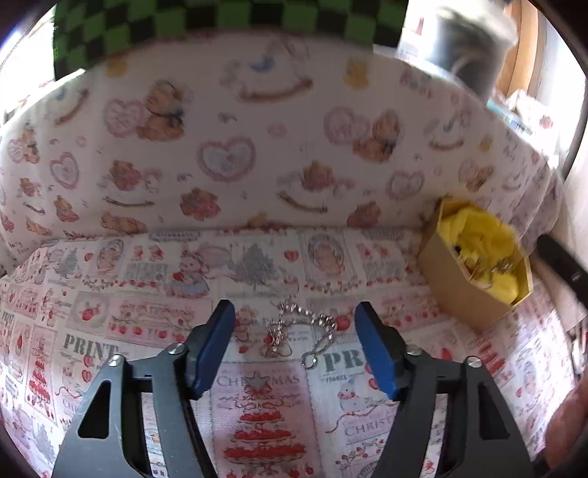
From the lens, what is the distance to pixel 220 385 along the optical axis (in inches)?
3.81

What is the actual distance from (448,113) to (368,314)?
0.474 feet

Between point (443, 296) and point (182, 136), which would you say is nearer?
point (182, 136)

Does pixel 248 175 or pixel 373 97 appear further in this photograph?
pixel 248 175

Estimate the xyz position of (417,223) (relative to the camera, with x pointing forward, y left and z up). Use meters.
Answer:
(0.192, -0.119, 0.021)

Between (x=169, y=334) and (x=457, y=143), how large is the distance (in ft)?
0.782

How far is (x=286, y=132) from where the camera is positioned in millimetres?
117

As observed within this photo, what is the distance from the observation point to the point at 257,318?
127 millimetres

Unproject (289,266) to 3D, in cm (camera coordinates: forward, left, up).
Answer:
(15.4, 0.3, -1.4)

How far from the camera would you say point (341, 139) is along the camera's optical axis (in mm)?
124

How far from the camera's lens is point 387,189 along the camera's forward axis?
158mm

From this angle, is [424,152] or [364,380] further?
[424,152]

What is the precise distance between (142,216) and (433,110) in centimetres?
22.0

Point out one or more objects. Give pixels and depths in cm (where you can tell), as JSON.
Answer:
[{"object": "octagonal cardboard box", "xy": [474, 265], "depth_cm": 15.3}, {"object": "silver chain bracelet", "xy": [300, 331]}]

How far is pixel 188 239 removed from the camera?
156 millimetres

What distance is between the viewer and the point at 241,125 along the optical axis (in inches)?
4.34

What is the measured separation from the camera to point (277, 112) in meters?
0.107

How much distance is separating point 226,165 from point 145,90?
0.070 m
